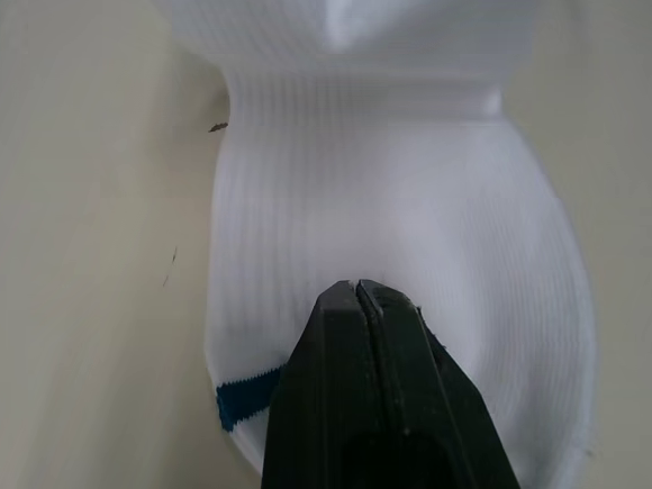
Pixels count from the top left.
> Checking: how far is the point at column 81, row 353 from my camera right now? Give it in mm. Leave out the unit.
104
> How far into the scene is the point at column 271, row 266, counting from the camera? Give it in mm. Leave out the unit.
100
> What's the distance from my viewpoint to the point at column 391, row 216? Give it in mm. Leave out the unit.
109
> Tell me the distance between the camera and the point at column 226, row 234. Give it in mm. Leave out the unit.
106
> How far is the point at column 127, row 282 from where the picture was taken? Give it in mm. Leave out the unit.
109
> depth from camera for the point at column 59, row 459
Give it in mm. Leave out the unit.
93
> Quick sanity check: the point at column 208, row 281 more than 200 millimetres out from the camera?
nope
